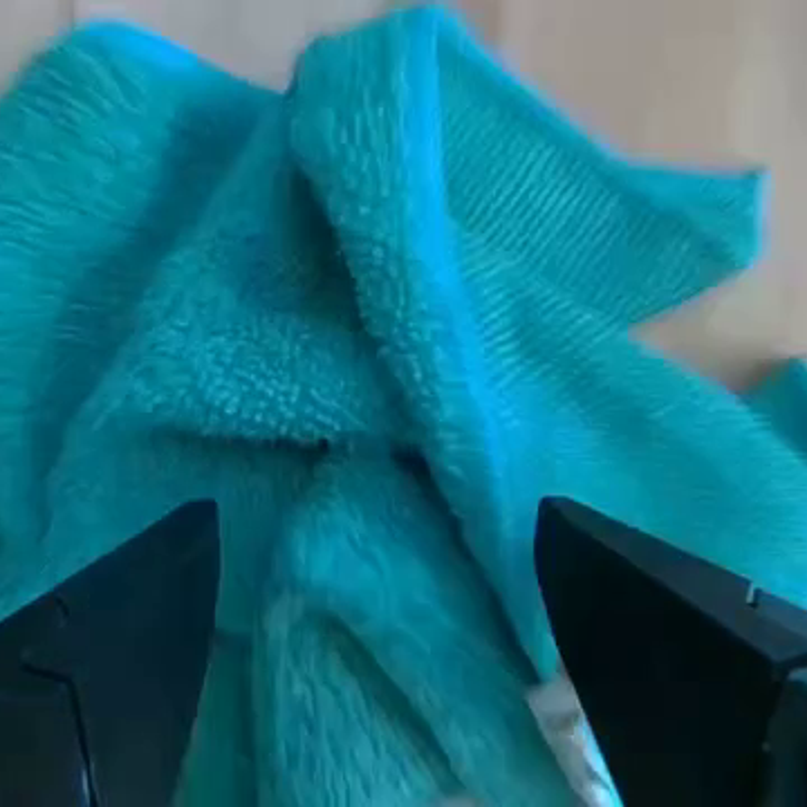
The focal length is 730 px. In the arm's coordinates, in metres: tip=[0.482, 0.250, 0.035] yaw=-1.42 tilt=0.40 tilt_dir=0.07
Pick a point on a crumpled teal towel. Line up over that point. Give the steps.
Crumpled teal towel: at (370, 314)
Where the gripper would land: (390, 528)
Error right in the image ≈ -0.003 m
Error up in the image ≈ 0.032 m
Image right, in the arm's axes = (cos(yaw), sin(yaw)) = (cos(-1.42), sin(-1.42)) = (0.150, -0.989)
Image up, in the arm's axes = (-sin(yaw), cos(yaw)) = (0.989, 0.150)
Move = error right · image right + error up · image up = -0.003 · (0.150, -0.989) + 0.032 · (0.989, 0.150) = (0.031, 0.008) m
Target = tip + move = (0.482, 0.250) + (0.031, 0.008) = (0.513, 0.258) m
Length of the move = √(0.031² + 0.008²) = 0.032 m
Already lined up (within 0.02 m)? 0.032 ≥ 0.02, so no
